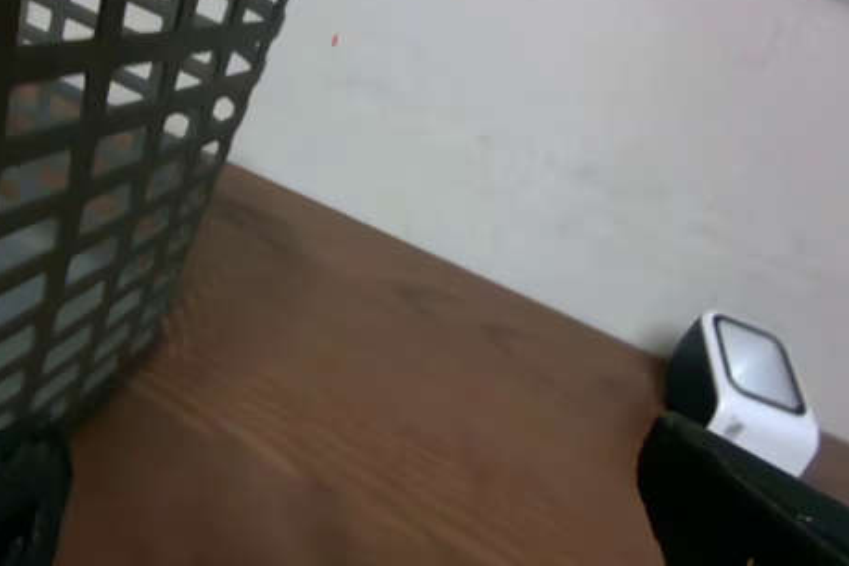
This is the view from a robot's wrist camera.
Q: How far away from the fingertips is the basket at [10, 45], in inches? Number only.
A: 4.4
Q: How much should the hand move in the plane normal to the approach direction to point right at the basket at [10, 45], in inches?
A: left: 2.9 / up: 2.0
